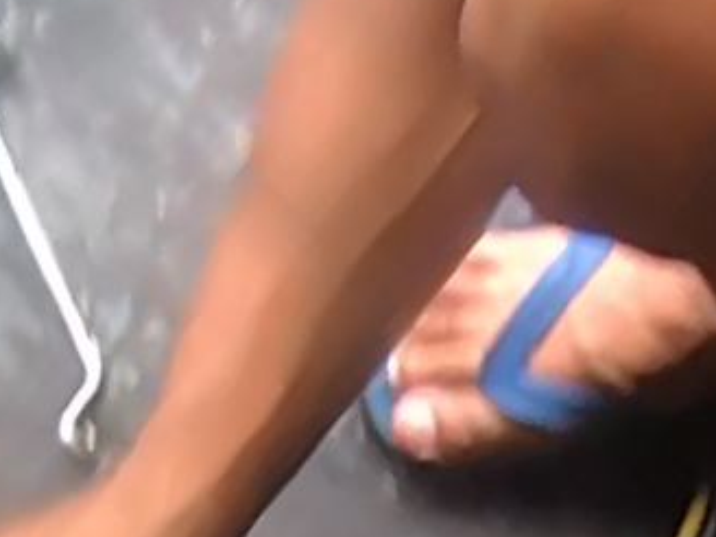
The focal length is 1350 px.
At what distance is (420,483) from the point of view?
2.016ft

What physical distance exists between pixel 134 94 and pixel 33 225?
0.09 m

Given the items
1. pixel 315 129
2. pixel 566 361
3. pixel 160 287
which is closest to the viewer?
pixel 315 129

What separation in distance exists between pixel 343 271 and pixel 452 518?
0.737 ft

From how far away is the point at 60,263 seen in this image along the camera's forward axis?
648mm

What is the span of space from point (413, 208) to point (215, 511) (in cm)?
11.3

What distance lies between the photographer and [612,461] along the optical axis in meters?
0.62

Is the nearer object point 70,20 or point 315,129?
point 315,129

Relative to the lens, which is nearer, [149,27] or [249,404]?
[249,404]

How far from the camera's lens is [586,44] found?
0.714 feet

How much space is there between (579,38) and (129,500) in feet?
0.81

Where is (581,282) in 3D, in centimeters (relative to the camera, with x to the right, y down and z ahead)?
(9.8, 0.6, 59.7)

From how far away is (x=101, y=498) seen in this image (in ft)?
1.37

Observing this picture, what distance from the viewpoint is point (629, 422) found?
0.62m

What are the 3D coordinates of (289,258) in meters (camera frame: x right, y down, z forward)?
(-0.021, -0.003, 0.419)

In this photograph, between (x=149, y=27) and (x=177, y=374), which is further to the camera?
(x=149, y=27)

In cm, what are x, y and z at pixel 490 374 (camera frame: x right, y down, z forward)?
(5.7, 4.6, 59.5)

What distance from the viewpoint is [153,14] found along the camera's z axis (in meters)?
0.69

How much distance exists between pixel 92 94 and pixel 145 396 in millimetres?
161

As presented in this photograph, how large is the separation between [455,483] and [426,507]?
0.02 m

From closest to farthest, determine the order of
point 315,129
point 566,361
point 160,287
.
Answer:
point 315,129
point 566,361
point 160,287

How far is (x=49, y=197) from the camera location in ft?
2.16

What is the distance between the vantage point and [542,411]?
1.946ft
